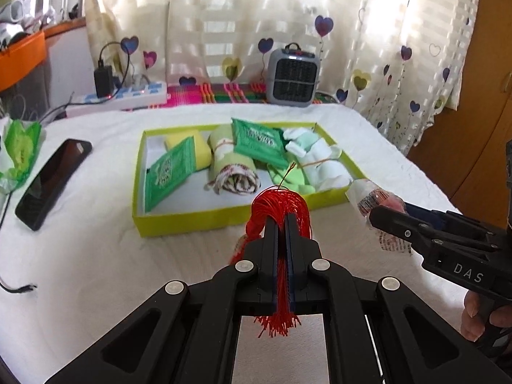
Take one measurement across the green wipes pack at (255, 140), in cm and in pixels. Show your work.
Real size: about 7.3 cm
Edge pixels: (232, 132), (285, 151)
Size in the image = sqrt((285 - 232)^2 + (151 - 132)^2) = 56 px
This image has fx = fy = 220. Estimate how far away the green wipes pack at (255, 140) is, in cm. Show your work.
Distance from the camera = focal length * real size / size in the image = 220 * 7.3 / 56 = 28.7 cm
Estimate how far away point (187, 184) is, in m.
0.253
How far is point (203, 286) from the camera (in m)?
0.069
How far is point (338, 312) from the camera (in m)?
0.052
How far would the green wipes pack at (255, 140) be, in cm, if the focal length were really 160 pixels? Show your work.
Distance from the camera = focal length * real size / size in the image = 160 * 7.3 / 56 = 20.9 cm
